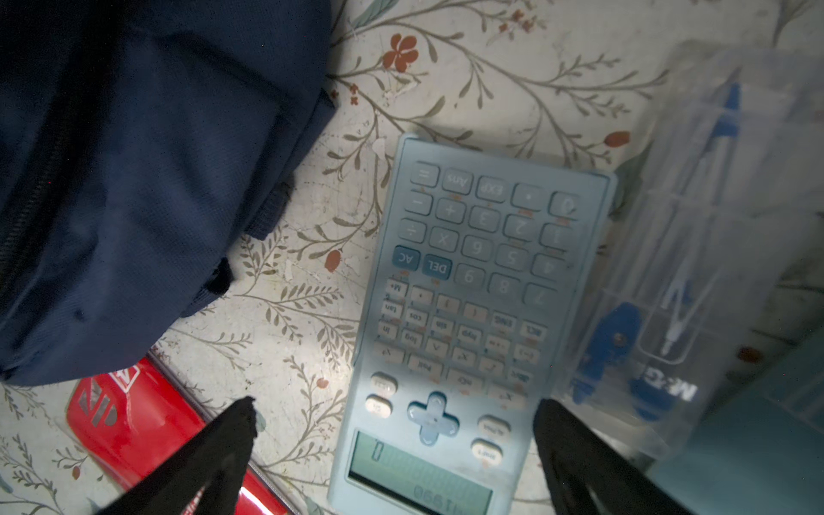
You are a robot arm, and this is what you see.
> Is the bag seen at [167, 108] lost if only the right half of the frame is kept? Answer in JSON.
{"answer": "yes"}
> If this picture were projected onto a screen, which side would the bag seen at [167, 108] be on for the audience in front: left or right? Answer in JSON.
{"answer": "left"}
